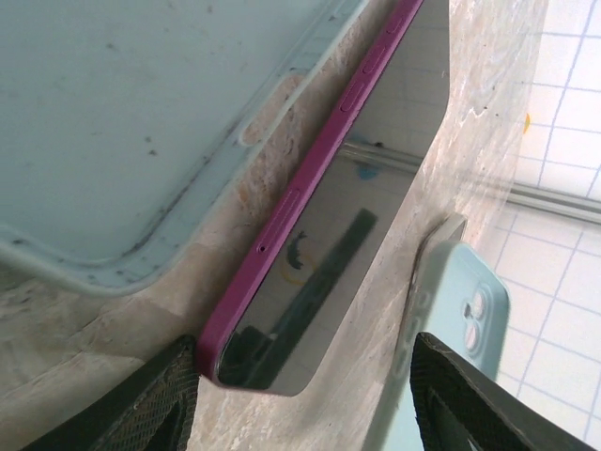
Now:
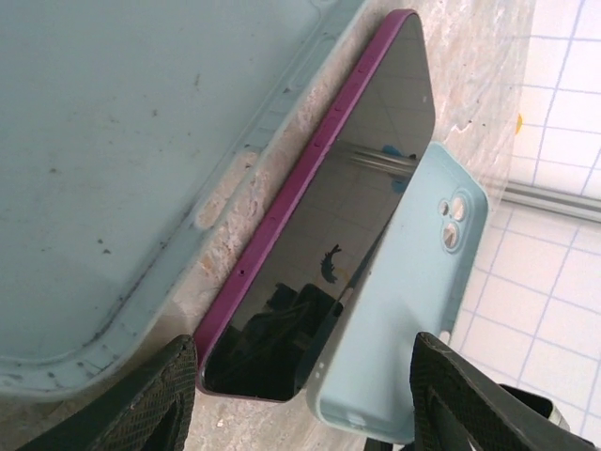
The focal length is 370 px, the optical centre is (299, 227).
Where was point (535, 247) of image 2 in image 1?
[540, 249]
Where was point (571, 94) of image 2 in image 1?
[580, 93]
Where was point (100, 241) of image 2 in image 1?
[147, 140]
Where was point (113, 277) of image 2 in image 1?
[156, 184]
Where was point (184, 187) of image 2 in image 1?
[230, 101]
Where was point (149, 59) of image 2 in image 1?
out of view
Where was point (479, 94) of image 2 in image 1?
[495, 81]
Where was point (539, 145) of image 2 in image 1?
[546, 145]
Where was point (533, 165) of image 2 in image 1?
[539, 167]
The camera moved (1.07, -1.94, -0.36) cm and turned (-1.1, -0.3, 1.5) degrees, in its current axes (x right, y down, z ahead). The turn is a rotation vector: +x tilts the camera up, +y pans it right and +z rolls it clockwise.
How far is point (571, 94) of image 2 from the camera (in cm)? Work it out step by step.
Match in image 1: (580, 93)
Lens distortion: small
Without the rotation = (580, 93) rotated by (1.1, 0.3, -1.5) degrees = (581, 77)
Disparity in y = 77 - 94 = -17 px
Pixels from centre = 77 - 227 = -150 px
Depth = (focal length * move down - pixels from centre * move ahead) / disparity = (370 * (-1.94) - (-150) * (-0.36)) / (-17) = (-717.8 - 54) / (-17) = -771.8 / (-17) = 45.4 cm
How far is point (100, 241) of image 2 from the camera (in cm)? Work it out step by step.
Match in image 1: (147, 140)
Lens distortion: small
Without the rotation = (147, 140) rotated by (1.1, 0.3, -1.5) degrees = (146, 137)
Disparity in y = 137 - 241 = -104 px
Pixels from centre = 137 - 227 = -90 px
Depth = (focal length * move down - pixels from centre * move ahead) / disparity = (370 * (-1.94) - (-90) * (-0.36)) / (-104) = (-717.8 - 32.4) / (-104) = -750.2 / (-104) = 7.2 cm
